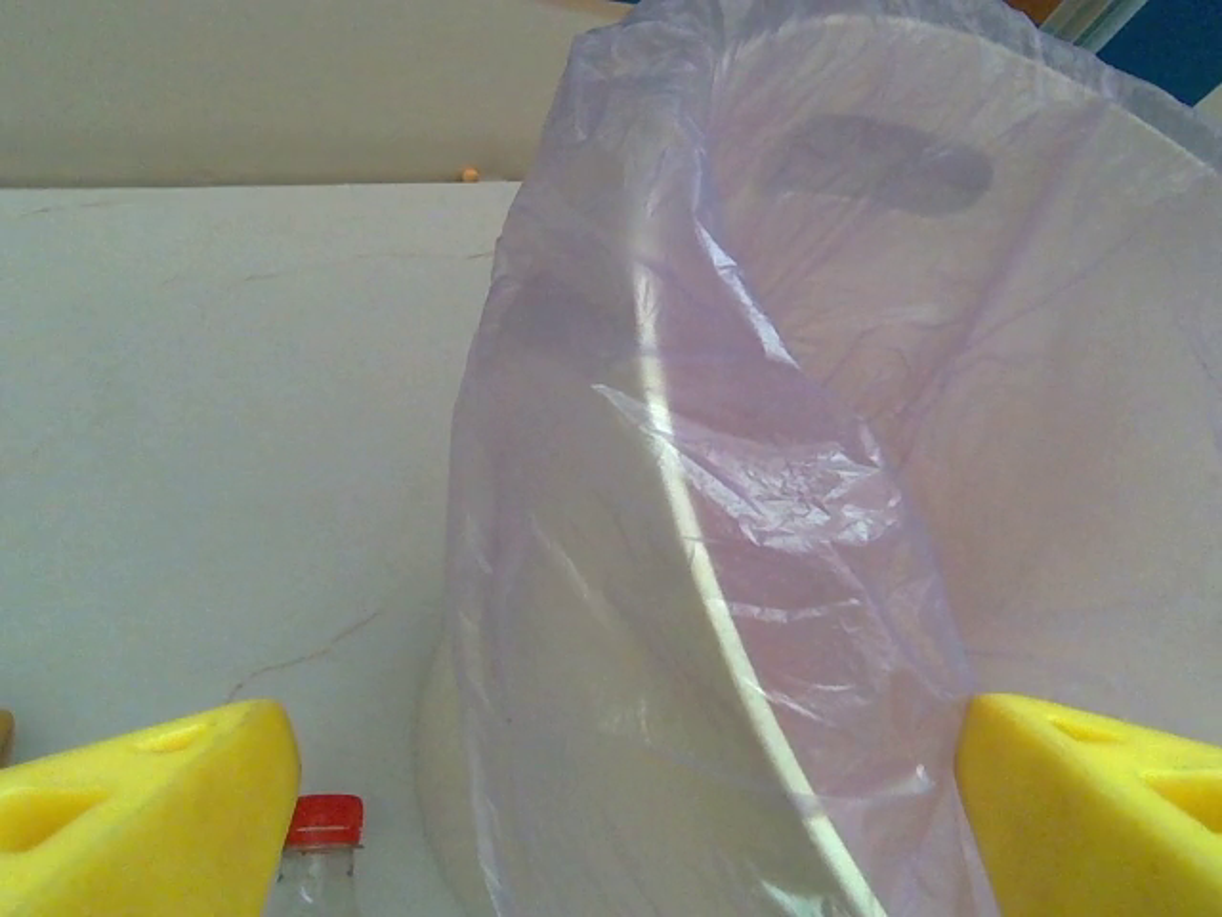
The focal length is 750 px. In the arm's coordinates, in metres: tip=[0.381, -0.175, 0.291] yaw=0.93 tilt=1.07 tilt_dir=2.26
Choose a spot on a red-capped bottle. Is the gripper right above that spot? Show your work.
Red-capped bottle: pixel (316, 887)
Spot straight below the gripper: (371, 879)
Error right in the image ≈ -0.023 m
Error up in the image ≈ -0.005 m
Image right, in the arm's axes = (cos(yaw), sin(yaw)) = (cos(0.93), sin(0.93)) = (0.598, 0.802)
Image up, in the arm's axes = (-sin(yaw), cos(yaw)) = (-0.802, 0.598)
Move = error right × image right + error up × image up = -0.023 × (0.598, 0.802) + (-0.005) × (-0.802, 0.598) = (-0.010, -0.021) m
Target = tip + move = (0.381, -0.175) + (-0.010, -0.021) = (0.371, -0.196) m
Length of the move = √((-0.010)² + (-0.021)²) = 0.023 m
Lined up (within 0.02 m)? 0.023 ≥ 0.02, so no
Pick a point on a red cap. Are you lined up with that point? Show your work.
Red cap: pixel (329, 820)
Spot straight below the gripper: (371, 879)
Error right in the image ≈ -0.023 m
Error up in the image ≈ 0.017 m
Image right, in the arm's axes = (cos(yaw), sin(yaw)) = (cos(0.93), sin(0.93)) = (0.598, 0.802)
Image up, in the arm's axes = (-sin(yaw), cos(yaw)) = (-0.802, 0.598)
Move = error right × image right + error up × image up = -0.023 × (0.598, 0.802) + 0.017 × (-0.802, 0.598) = (-0.027, -0.008) m
Target = tip + move = (0.381, -0.175) + (-0.027, -0.008) = (0.354, -0.183) m
Length of the move = √((-0.027)² + (-0.008)²) = 0.028 m
Lined up (within 0.02 m)? 0.028 ≥ 0.02, so no
